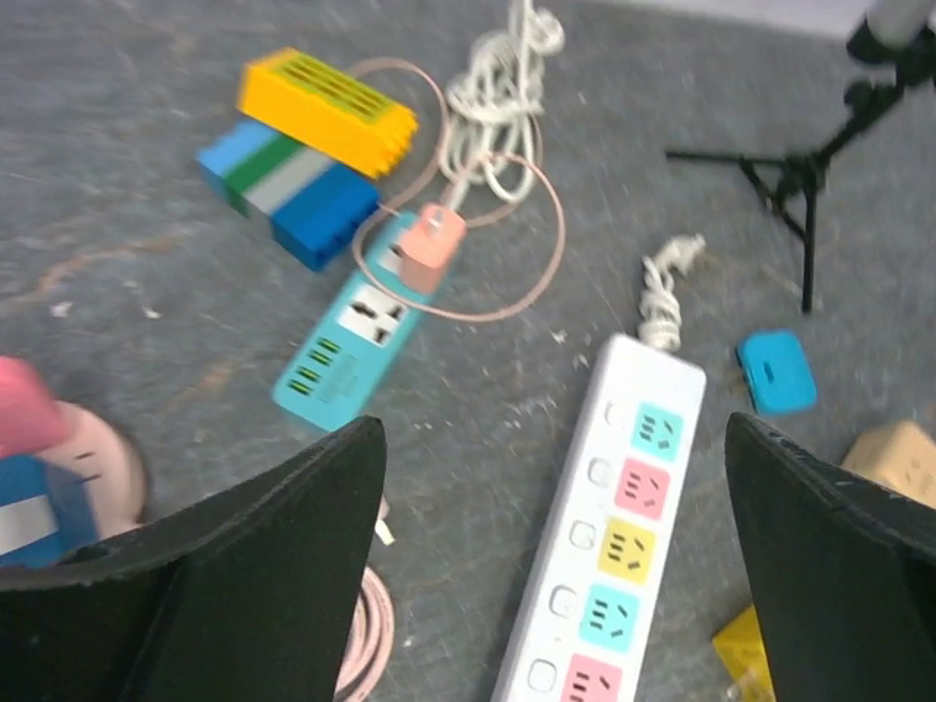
Q: Reading the image from its top edge downward, does the teal power strip at (x=329, y=380) come after the white power strip at (x=575, y=654)?
A: no
Q: Which way would a fan aimed from the white power strip at (x=575, y=654) at the teal power strip at (x=329, y=380) push the air, left or right as seen by the camera?
A: left
Q: Once the picture is given a quarter turn to the left, is the teal power strip at (x=329, y=380) positioned higher or lower than the white power strip at (x=575, y=654)?
A: lower
Q: Does a band rising from the image's bottom edge touch the white power strip at (x=575, y=654) before it touches the teal power strip at (x=329, y=380)?
A: yes
